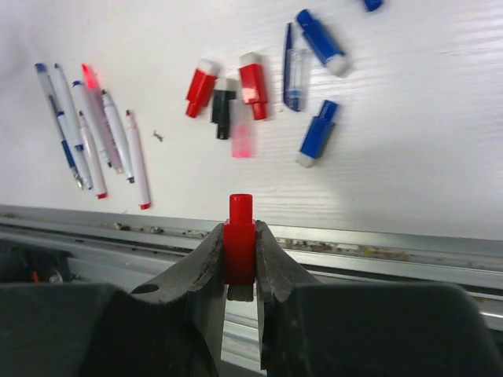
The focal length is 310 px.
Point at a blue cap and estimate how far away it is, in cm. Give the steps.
Position in the image: (318, 38)
Opposite edges: (308, 42), (326, 30)
Size in the image = √((326 − 308)² + (42 − 30)²) = 22 px
Real size ≈ 1.1 cm
Distance = focal length × real size ÷ size in the image = 310 × 1.1 ÷ 22 = 15.5 cm
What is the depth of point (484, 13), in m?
0.139
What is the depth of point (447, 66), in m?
0.150
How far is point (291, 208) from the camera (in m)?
0.211
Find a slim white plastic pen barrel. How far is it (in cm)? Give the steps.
Position in the image: (131, 129)
Opposite edges: (128, 110), (146, 208)
Size in the image = √((146 − 128)² + (208 − 110)²) = 100 px
Real size ≈ 8.7 cm
Distance = focal length × real size ÷ size in the image = 310 × 8.7 ÷ 100 = 27.0 cm
